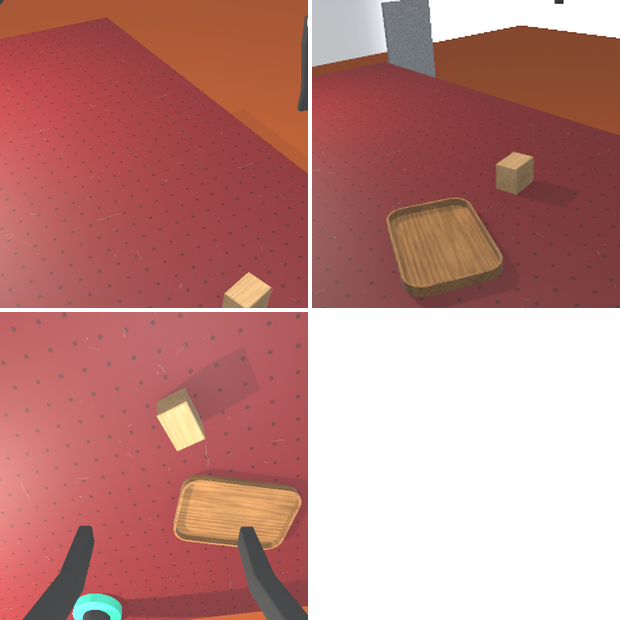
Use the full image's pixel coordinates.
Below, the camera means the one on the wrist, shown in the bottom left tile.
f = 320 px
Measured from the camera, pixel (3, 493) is 45.8 centimeters away.
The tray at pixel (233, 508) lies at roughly 45.4 centimeters from the camera.
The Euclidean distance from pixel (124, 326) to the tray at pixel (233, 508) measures 27.5 centimeters.
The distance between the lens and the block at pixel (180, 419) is 34.0 centimeters.
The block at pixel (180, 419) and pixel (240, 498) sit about 16.6 centimeters from each other.
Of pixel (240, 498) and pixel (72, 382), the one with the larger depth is pixel (240, 498).
